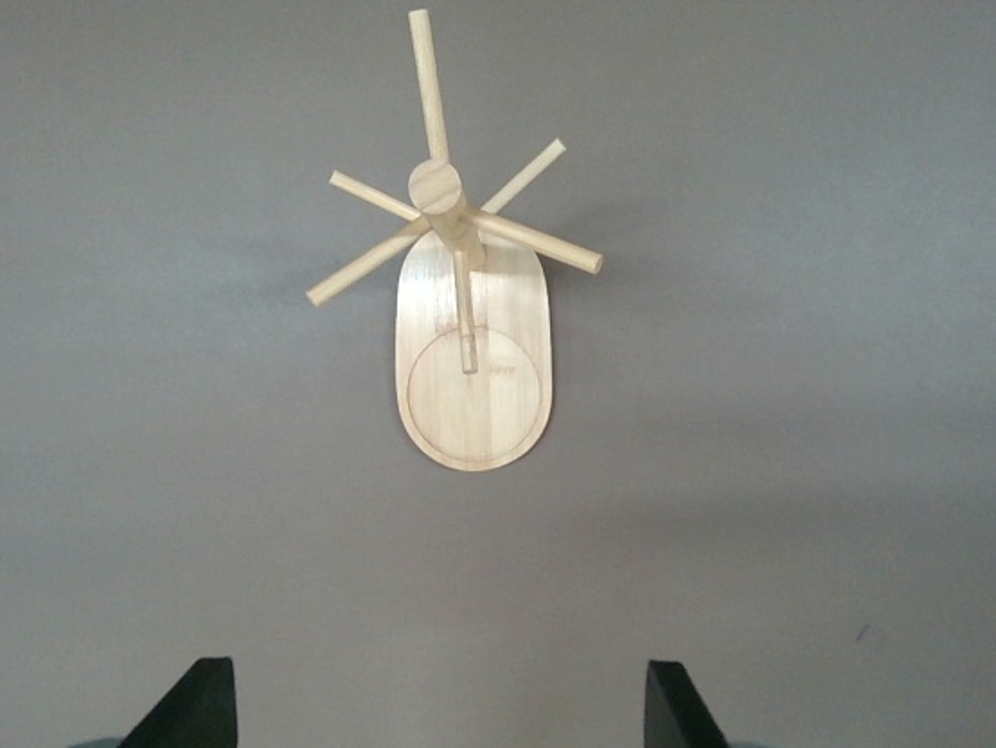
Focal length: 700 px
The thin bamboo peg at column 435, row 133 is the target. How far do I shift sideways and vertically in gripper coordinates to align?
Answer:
Left: 0.6 in, up: 7.9 in.
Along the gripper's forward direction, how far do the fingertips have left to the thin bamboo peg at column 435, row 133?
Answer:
Approx. 8.2 in.
